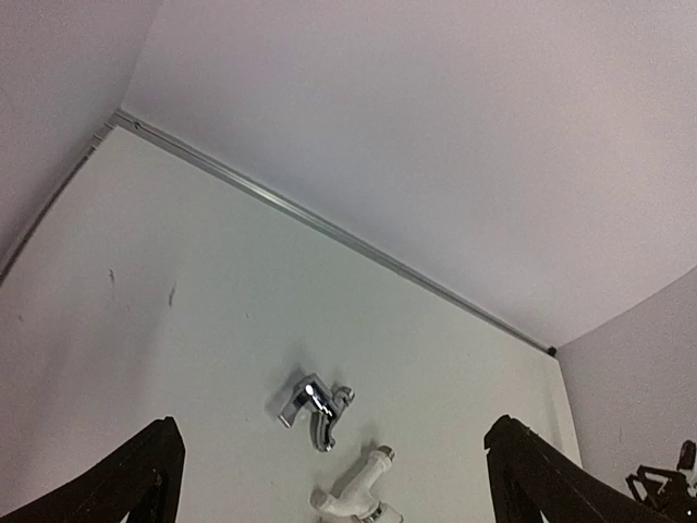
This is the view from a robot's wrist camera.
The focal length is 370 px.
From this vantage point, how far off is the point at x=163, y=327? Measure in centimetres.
30.4 cm.
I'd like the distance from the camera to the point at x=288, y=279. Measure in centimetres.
43.0 cm.
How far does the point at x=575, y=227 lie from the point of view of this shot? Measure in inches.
23.6 in.
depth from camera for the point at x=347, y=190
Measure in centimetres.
55.6 cm.
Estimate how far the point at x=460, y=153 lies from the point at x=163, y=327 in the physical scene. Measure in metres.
0.440 m.
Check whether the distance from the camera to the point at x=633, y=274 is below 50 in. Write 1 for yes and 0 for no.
1
